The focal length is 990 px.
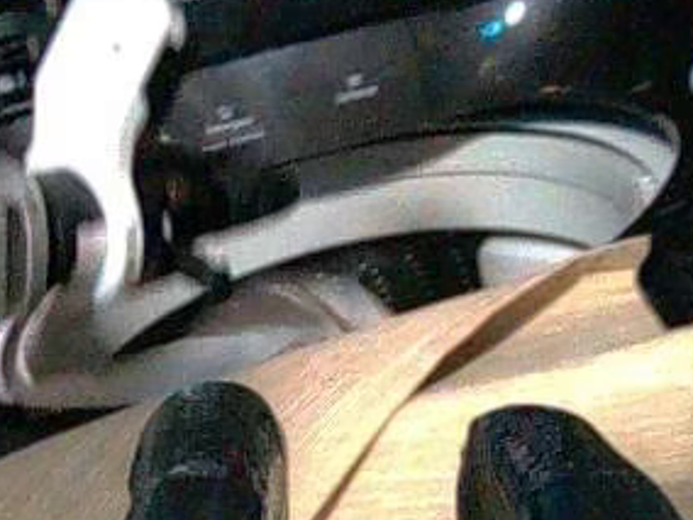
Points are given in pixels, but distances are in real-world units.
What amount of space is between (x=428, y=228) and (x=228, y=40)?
8.02 inches

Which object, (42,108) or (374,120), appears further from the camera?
(374,120)

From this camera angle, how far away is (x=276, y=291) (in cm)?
71.5

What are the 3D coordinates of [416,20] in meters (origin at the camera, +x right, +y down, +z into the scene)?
(0.042, -0.148, 0.628)

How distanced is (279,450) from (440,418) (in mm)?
188

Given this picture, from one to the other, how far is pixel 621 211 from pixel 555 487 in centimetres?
54.8

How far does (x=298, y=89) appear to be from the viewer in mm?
656

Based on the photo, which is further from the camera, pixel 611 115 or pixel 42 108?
pixel 611 115

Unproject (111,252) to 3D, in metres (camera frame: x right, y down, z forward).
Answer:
(-0.086, -0.002, 0.353)

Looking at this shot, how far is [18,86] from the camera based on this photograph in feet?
2.096

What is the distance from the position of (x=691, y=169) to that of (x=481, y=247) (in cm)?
32.3

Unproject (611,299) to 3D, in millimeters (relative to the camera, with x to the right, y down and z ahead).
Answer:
(87, 13, 331)

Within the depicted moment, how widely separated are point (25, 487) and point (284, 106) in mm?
409

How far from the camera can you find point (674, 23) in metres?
0.525

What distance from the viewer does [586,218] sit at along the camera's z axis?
64.5cm

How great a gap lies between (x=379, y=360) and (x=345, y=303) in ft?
1.530

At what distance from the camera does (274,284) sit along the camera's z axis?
2.495ft

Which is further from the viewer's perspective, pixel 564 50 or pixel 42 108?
pixel 564 50

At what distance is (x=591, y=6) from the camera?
0.591 metres

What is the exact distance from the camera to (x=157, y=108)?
1.219 ft

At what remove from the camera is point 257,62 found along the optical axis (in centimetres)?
65.4
